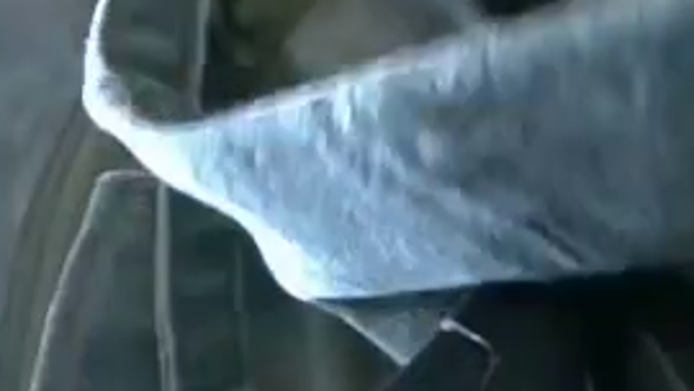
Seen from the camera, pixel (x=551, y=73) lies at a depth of 8 centimeters.
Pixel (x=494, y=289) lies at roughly 8 centimeters from the camera.
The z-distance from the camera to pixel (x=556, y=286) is 9 centimeters.
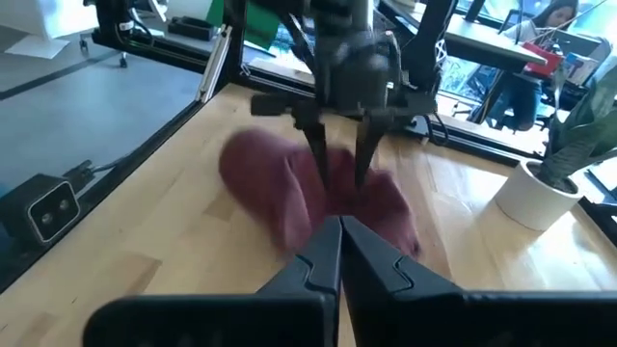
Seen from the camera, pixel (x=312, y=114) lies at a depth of 29 centimeters.
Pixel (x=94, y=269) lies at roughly 28 centimeters from the camera.
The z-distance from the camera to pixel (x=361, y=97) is 26 centimeters.
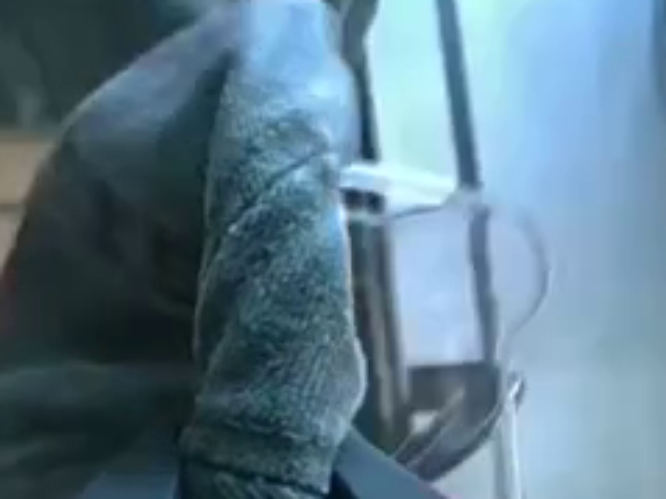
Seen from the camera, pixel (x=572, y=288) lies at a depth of 232 centimeters.
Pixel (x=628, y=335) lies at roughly 247 centimeters from the camera.
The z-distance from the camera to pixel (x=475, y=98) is 213 centimeters.
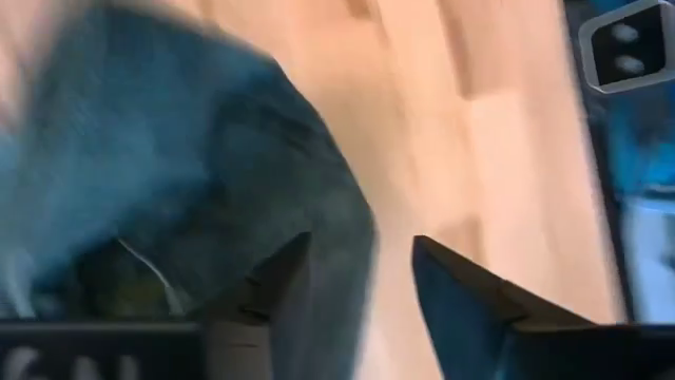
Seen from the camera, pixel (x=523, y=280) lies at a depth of 26 centimeters.
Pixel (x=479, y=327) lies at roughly 7 centimeters from the camera.
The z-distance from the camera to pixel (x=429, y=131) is 23 centimeters.
